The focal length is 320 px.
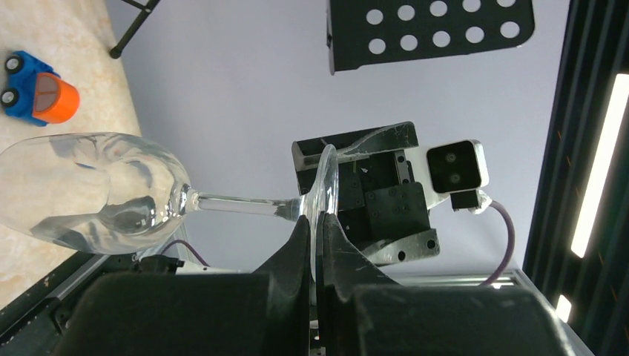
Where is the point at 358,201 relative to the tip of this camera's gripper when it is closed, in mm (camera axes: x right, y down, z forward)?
(31, -1, 110)

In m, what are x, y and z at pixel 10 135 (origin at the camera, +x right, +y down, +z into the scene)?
(-0.424, -0.059, 0.435)

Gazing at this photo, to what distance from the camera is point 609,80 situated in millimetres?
1794

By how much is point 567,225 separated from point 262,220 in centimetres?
221.8

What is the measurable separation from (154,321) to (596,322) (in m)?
2.66

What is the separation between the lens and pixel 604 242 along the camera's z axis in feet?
6.03

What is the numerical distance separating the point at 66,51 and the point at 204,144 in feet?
1.06

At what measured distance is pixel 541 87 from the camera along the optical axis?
2.303ft

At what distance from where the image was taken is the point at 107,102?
62.4 centimetres

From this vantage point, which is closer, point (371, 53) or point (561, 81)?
point (371, 53)

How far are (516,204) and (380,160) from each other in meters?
0.70

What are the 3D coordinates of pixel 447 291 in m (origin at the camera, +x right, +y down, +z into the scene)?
(0.013, 0.012, 0.033)

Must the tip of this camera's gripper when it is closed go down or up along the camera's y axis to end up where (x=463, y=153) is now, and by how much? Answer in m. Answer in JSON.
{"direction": "up", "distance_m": 0.040}

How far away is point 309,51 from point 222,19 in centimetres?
20.0

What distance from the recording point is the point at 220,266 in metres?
0.93

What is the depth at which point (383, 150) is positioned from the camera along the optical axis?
0.24 metres

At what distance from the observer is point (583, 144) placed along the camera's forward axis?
1.97 m

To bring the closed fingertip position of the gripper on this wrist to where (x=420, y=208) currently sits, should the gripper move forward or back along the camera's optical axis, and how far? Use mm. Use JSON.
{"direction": "forward", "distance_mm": 115}

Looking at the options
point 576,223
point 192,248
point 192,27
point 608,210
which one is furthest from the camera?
point 576,223

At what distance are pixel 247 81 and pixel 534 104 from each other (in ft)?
2.14

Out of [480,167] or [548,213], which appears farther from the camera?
[548,213]

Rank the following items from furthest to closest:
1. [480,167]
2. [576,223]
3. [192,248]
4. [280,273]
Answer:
[576,223], [192,248], [480,167], [280,273]

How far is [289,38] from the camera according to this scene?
0.70m

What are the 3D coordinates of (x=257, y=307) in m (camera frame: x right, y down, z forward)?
(-0.006, 0.013, 0.032)

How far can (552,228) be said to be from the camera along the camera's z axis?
2.25 m

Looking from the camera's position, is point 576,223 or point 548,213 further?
point 548,213

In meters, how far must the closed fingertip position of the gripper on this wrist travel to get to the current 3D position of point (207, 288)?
0.12
